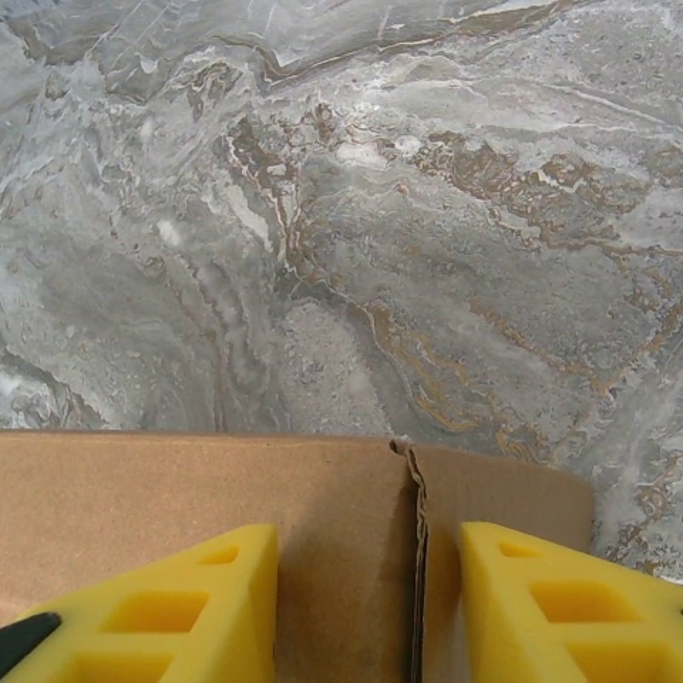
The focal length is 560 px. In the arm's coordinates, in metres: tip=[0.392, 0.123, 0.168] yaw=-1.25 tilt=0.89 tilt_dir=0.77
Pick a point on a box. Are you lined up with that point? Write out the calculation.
Box: at (23, 518)
Where the gripper would land, going straight down: (371, 552)
Error right in the picture ≈ -0.096 m
Error up in the picture ≈ 0.008 m
Picture right, in the arm's axes = (cos(yaw), sin(yaw)) = (cos(-1.25), sin(-1.25)) = (0.315, -0.949)
Picture up, in the arm's axes = (-sin(yaw), cos(yaw)) = (0.949, 0.315)
Move = error right × picture right + error up × picture up = -0.096 × (0.315, -0.949) + 0.008 × (0.949, 0.315) = (-0.023, 0.094) m
Target = tip + move = (0.392, 0.123) + (-0.023, 0.094) = (0.369, 0.217) m
Distance to move = √((-0.023)² + 0.094²) = 0.097 m
Lined up (within 0.02 m)? 0.097 ≥ 0.02, so no
